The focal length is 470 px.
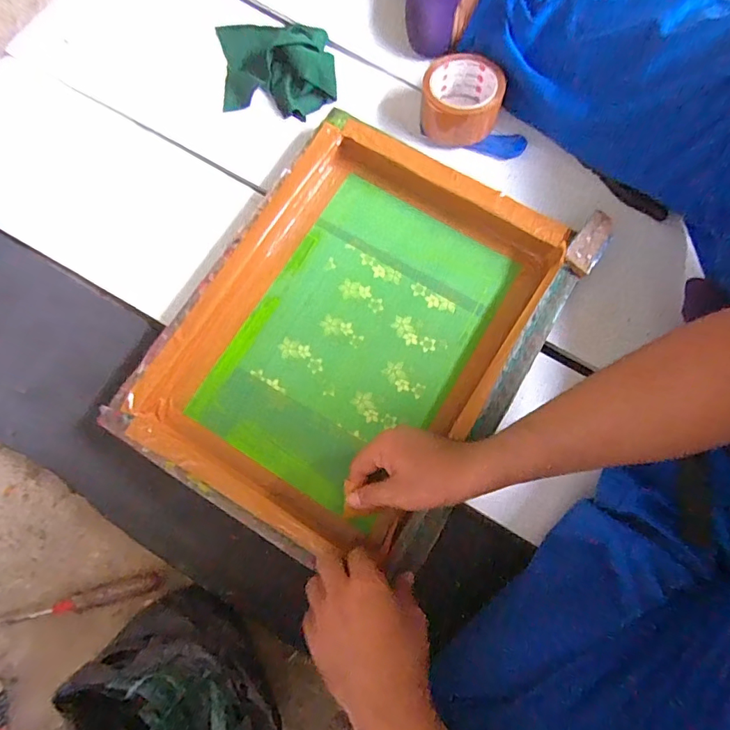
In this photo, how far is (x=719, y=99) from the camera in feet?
1.498

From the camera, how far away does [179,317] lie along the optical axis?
20.31 inches

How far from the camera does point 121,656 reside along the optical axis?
16.43 inches

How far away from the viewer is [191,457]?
1.588ft

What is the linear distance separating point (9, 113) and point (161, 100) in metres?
0.196

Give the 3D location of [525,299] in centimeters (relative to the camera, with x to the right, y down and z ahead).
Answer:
(18.4, -7.5, 53.3)

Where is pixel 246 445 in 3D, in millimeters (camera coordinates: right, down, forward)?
(-132, 90, 518)

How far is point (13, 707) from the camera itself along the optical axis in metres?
0.474

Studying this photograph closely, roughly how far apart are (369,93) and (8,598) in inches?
28.77

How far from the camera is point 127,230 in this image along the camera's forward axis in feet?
1.890

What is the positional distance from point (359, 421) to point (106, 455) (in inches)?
11.07

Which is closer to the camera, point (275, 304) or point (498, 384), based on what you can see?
point (498, 384)

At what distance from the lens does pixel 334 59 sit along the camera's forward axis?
1.971ft

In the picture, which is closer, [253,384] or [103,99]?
[253,384]

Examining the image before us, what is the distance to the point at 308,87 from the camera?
590mm

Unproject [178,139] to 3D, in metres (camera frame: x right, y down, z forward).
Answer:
(-0.237, -0.286, 0.591)

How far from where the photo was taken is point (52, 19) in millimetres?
612

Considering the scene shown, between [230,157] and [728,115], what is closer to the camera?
[728,115]

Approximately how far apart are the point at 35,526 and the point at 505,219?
0.630 m

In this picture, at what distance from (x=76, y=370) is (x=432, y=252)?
1.433 ft

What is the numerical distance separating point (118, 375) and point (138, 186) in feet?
0.793
